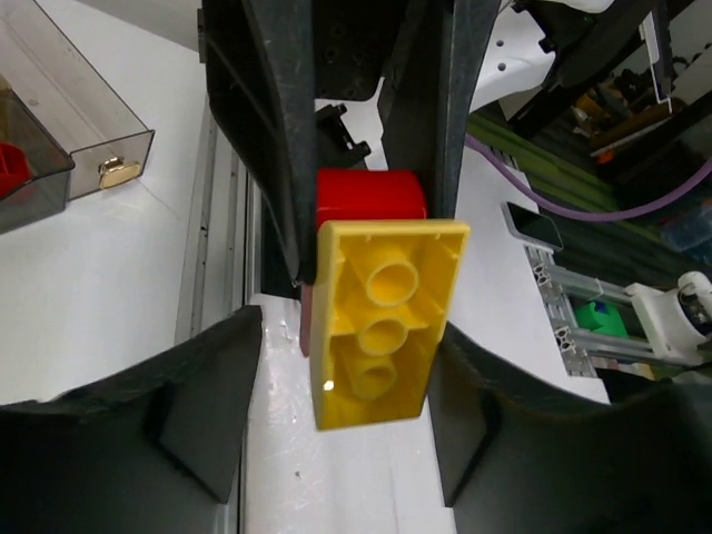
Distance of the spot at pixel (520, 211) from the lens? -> Roughly 82.8 cm
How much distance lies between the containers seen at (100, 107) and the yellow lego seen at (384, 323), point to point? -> Roughly 44.4 cm
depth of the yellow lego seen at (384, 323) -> Roughly 10.5 cm
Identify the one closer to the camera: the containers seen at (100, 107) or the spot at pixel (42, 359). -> The spot at pixel (42, 359)
